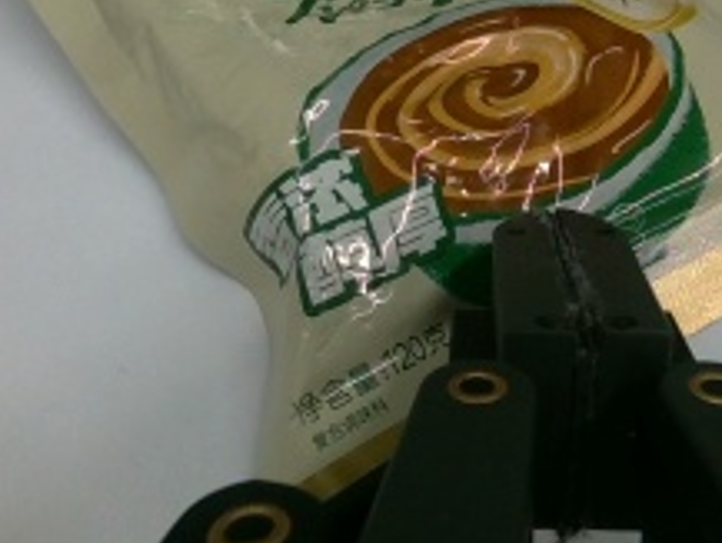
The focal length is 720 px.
(1) how far apart pixel [663, 141] and pixel [18, 38]
I need it in centimetres. A rough figure will do.
Solution: Approx. 14 cm
(2) Tell me the distance from the viewpoint to pixel [18, 38]. I need it in centimetres. A rough figure will do.
Solution: Approx. 17 cm
(3) From this vantage point, how far off is pixel [577, 528] (centimetres)? A rough figure will do.
Solution: Approx. 8 cm
(4) Which is nearest the camera out of pixel [507, 331] and pixel [351, 141]?
Solution: Pixel [507, 331]
(5) Would you say pixel [181, 264] is behind pixel [663, 141], depth-wise, from the camera's view? True or false?
Solution: True
